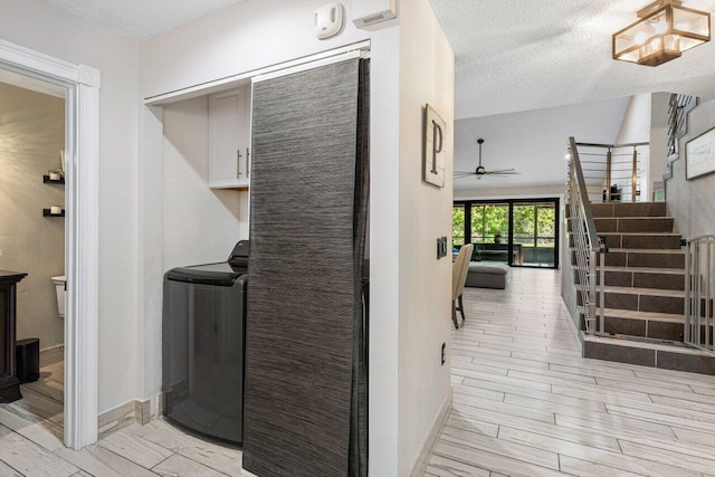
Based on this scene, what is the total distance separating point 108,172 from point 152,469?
1.62m

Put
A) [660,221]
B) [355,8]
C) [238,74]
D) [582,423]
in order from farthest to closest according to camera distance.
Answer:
[660,221] > [582,423] > [238,74] > [355,8]

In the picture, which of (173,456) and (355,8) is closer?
(355,8)

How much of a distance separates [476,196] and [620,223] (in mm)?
6620

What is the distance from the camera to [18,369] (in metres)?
2.84

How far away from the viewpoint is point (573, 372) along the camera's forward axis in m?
3.09

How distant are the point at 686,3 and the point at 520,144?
625 centimetres

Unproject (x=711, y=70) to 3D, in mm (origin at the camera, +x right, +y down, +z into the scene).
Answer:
(2664, -1263, 2812)

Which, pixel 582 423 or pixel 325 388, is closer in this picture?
pixel 325 388

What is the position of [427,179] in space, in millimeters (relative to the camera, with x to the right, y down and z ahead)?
(345, -292, 1843)

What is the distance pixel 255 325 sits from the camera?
70.7 inches

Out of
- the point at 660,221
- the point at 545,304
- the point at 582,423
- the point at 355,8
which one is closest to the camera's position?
the point at 355,8

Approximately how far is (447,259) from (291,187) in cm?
121

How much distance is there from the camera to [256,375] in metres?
1.79

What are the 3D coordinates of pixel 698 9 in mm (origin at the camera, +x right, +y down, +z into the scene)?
(1943, -1304, 2125)

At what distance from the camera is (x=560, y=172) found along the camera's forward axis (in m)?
9.37

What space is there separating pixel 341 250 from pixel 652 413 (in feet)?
7.88

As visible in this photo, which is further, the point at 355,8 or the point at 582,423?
the point at 582,423

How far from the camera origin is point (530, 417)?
236 centimetres

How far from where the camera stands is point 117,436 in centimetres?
215

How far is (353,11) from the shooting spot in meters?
1.51

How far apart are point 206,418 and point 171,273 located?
2.90ft

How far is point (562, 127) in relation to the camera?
7.34 m
